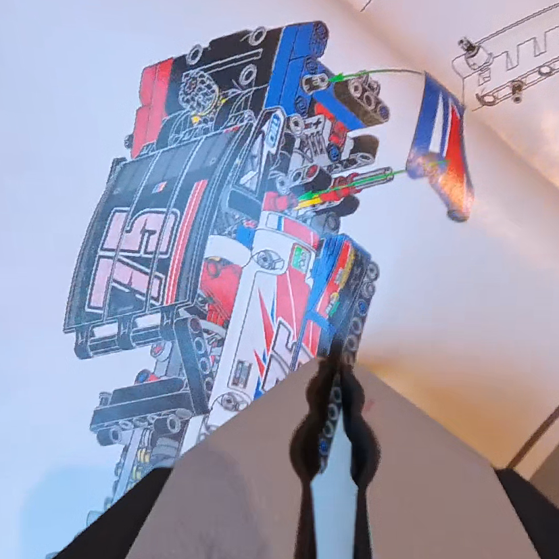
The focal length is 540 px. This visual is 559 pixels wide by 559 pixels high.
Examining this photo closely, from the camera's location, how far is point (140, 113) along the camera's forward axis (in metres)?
0.171

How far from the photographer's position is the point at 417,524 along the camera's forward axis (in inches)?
2.96

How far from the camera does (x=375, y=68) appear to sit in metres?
0.165

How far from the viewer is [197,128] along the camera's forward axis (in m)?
0.168

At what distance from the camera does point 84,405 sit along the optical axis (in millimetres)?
155

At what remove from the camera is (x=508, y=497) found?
0.079m

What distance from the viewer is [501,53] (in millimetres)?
193

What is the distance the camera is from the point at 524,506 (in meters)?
0.077

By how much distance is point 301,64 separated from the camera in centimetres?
16.7
